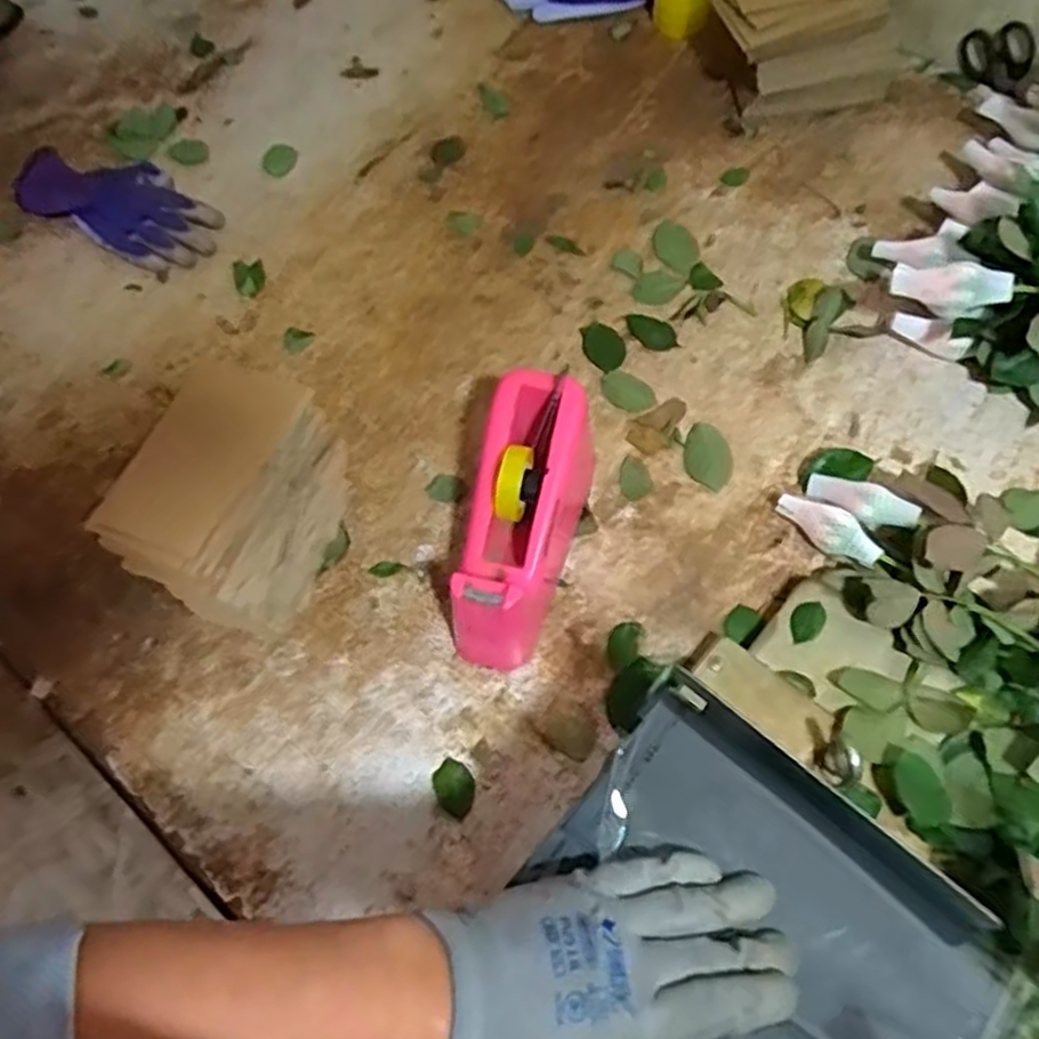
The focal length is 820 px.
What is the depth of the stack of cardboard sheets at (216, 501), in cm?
59.5
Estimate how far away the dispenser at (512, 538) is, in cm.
61.0
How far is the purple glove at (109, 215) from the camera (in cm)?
78.7
